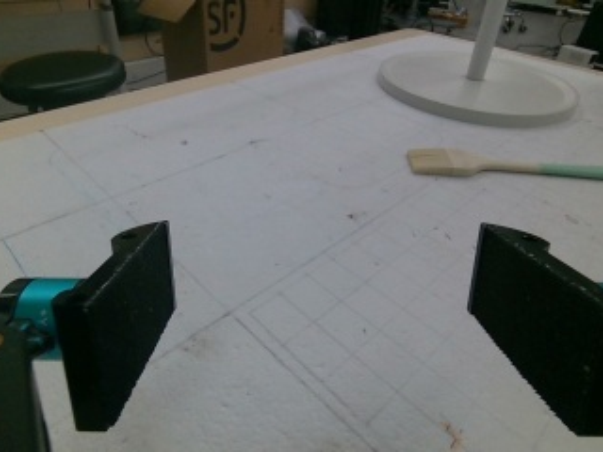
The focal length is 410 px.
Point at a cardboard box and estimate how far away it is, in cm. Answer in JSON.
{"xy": [223, 32], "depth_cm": 167.4}
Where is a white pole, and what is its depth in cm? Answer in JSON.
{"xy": [492, 23], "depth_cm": 41.6}
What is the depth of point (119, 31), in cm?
230.3
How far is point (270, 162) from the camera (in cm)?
31.1
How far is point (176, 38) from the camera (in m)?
1.714
